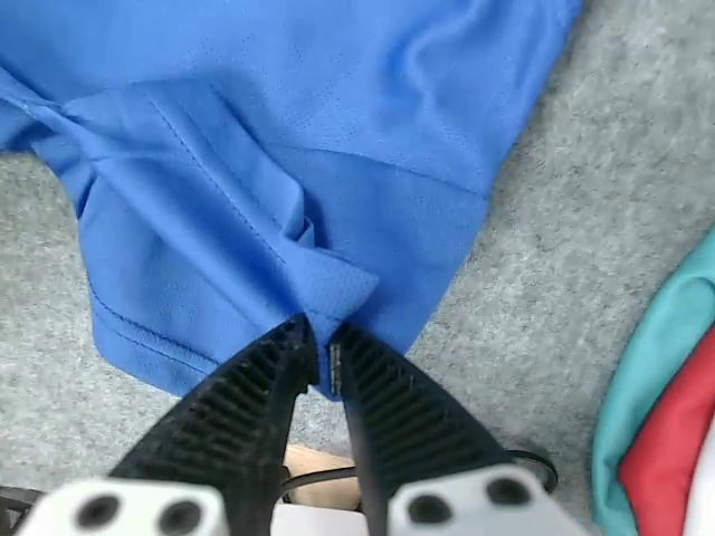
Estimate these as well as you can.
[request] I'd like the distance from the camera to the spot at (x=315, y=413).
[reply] 21.9 centimetres.
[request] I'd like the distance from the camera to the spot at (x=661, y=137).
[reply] 17.1 centimetres.
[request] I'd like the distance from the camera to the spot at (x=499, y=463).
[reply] 8.4 centimetres.
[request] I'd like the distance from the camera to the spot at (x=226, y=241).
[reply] 16.4 centimetres.
